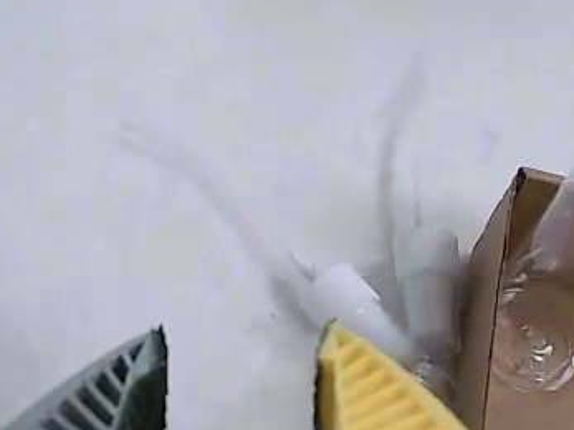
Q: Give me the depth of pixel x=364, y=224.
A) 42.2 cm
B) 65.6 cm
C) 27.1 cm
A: C)
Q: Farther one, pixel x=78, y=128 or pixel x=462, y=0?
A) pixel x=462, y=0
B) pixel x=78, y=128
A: A)
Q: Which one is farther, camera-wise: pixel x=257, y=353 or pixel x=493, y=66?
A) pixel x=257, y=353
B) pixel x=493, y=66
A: B)
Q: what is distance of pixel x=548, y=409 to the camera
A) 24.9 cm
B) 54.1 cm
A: A)
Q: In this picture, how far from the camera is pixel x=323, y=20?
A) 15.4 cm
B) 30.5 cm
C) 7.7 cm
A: B)
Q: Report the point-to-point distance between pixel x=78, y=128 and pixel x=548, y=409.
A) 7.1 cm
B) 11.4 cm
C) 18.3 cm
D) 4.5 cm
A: C)
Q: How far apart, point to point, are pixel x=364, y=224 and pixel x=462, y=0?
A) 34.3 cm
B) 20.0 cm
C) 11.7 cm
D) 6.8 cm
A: C)
